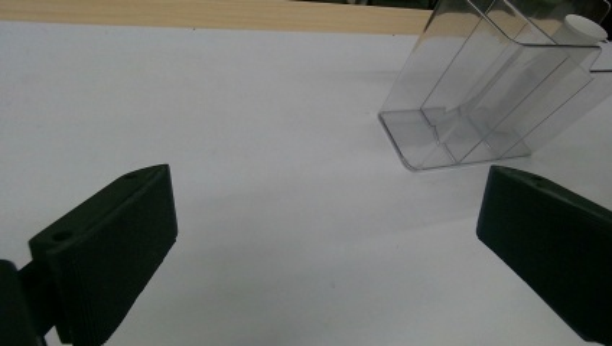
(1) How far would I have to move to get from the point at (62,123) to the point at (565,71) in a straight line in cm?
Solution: 28.9 cm
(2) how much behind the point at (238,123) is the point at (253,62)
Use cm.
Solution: 4.2 cm
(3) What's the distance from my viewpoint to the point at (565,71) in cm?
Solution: 17.0 cm
